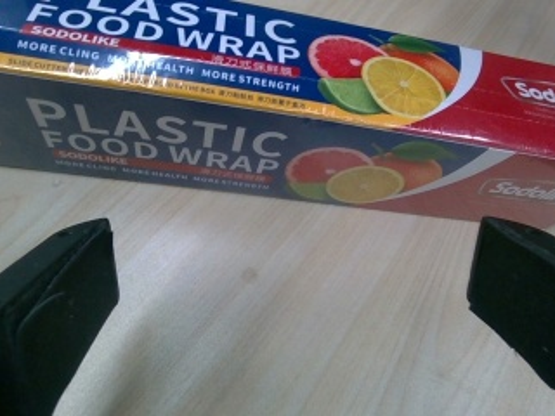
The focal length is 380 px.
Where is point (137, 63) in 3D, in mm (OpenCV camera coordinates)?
(-42, -44, 111)

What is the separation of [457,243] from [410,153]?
2.53 inches

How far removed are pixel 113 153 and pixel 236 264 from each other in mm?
62

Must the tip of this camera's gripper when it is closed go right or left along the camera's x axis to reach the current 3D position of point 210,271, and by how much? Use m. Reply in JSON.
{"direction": "left", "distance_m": 0.028}

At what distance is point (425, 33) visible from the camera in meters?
0.251

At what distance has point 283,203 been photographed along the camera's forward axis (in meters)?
0.164

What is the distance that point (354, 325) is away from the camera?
147 millimetres

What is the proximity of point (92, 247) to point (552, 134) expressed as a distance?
0.157 meters

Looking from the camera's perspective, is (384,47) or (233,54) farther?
(384,47)

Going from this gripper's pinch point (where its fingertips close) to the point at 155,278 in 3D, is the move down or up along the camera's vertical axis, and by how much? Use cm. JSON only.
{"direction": "down", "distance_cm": 1.8}

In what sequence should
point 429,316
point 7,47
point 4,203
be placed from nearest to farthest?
point 7,47 < point 4,203 < point 429,316

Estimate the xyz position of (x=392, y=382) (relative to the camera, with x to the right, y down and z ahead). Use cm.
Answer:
(4.2, 6.4, 14.1)

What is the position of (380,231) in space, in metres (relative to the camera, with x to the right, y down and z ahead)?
(0.045, 0.010, 0.170)

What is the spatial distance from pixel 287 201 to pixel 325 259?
0.029m

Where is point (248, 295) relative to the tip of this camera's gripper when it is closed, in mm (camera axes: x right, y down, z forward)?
(-14, 26, 28)

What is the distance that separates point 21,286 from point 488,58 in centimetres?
17.7

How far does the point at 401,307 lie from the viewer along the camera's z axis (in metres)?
0.156

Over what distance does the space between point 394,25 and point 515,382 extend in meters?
0.210

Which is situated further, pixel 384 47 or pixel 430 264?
pixel 430 264

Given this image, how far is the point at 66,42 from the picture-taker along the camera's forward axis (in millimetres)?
107

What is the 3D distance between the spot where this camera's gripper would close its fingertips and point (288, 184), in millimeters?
43

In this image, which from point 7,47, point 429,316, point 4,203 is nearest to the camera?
point 7,47

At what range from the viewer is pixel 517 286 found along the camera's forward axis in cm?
7.9

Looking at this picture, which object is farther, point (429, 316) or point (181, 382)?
point (429, 316)

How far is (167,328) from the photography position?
0.425 feet

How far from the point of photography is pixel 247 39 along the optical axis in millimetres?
126

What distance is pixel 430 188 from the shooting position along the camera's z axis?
0.517 ft
